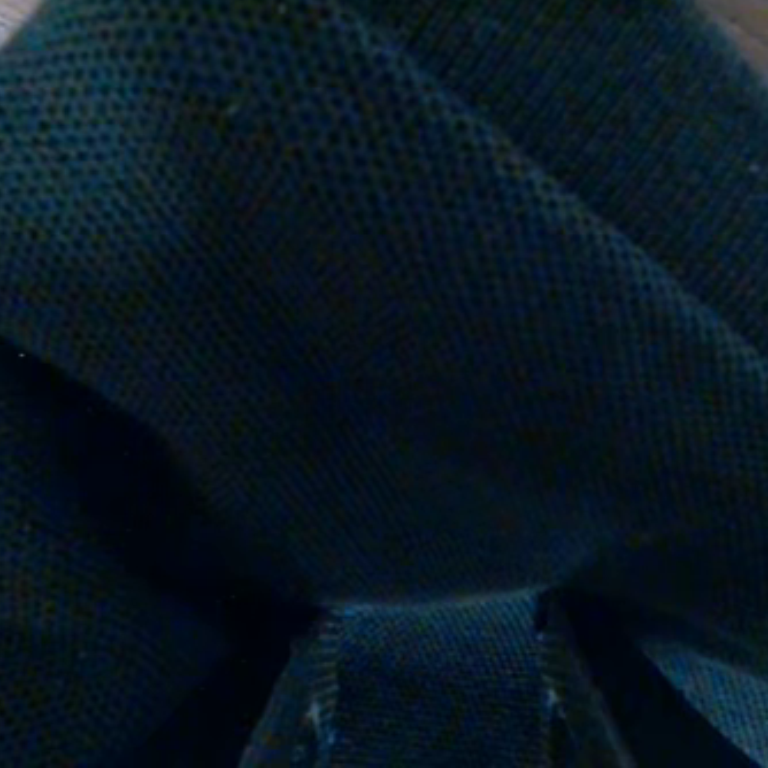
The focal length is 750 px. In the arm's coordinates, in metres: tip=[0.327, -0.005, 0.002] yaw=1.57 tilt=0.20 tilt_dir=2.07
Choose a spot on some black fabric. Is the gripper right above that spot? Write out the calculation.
Black fabric: pixel (431, 410)
Spot straight below the gripper: (416, 620)
Offset right in the image ≈ 0.002 m
Offset up in the image ≈ 0.031 m
Image right, in the arm's axes = (cos(yaw), sin(yaw)) = (cos(1.57), sin(1.57)) = (0.001, 1.000)
Image up, in the arm's axes = (-sin(yaw), cos(yaw)) = (-1.000, 0.001)
Move = offset right * image right + offset up * image up = 0.002 * (0.001, 1.000) + 0.031 * (-1.000, 0.001) = (-0.031, 0.002) m
New position = tip + move = (0.327, -0.005) + (-0.031, 0.002) = (0.296, -0.003) m
Length of the move = sqrt((-0.031)^2 + 0.002^2) = 0.031 m
Lined up (within 0.02 m)? 0.031 >= 0.02, so no
